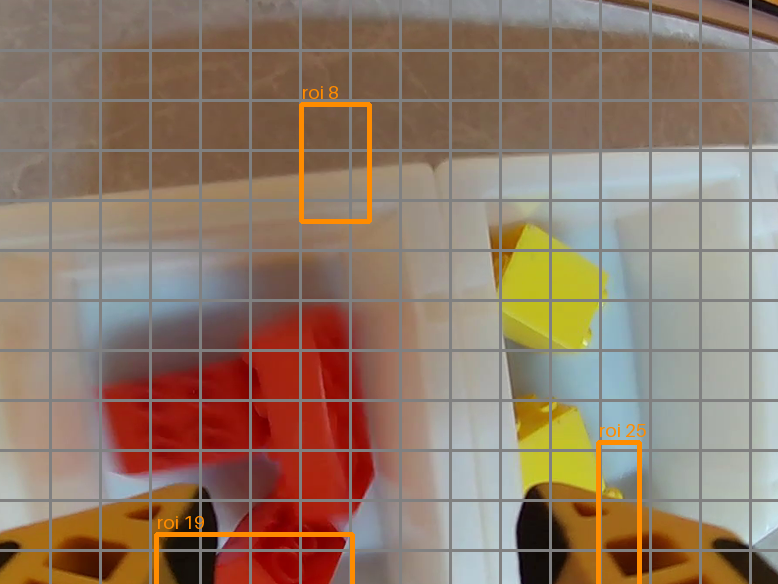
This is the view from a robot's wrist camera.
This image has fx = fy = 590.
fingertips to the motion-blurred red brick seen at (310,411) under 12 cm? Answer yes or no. Yes.
